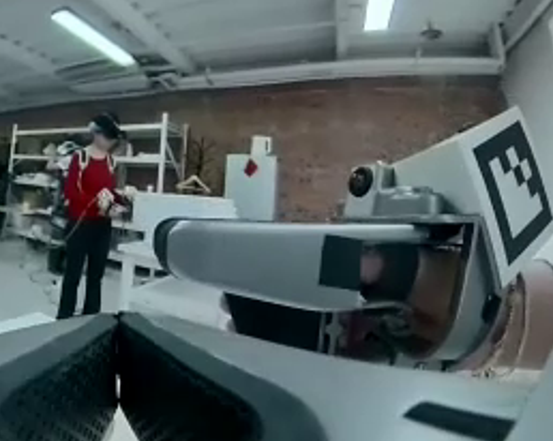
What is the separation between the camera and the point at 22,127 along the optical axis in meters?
4.387

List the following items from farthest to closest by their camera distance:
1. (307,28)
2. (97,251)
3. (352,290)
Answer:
(307,28), (97,251), (352,290)

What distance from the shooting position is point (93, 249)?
2.042 meters

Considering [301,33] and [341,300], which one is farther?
[301,33]

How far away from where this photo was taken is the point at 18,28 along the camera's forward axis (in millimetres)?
2503

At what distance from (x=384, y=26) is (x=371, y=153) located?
1539 millimetres

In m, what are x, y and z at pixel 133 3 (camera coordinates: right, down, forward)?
(-1.229, -2.154, 2.545)

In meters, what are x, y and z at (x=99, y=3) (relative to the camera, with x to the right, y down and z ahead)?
(-1.399, -1.934, 2.156)

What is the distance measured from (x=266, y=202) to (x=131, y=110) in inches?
97.88

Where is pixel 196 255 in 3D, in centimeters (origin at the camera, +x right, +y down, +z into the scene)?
(-3.2, 1.5, 13.5)

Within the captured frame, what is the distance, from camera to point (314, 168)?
13.382ft

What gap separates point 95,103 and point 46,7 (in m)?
2.140

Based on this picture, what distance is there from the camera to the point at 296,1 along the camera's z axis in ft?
9.583

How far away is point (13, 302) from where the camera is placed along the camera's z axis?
2103mm

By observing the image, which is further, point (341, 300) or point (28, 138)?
point (28, 138)

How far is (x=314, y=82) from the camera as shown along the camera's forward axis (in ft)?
13.263

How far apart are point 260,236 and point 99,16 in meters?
3.761

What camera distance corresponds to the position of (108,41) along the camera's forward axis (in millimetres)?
2579

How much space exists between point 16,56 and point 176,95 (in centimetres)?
236.3

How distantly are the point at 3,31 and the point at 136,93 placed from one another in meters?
2.125

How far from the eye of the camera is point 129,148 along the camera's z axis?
395.2 cm

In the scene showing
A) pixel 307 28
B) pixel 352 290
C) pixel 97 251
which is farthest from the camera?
pixel 307 28

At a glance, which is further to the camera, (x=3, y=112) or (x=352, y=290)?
(x=3, y=112)
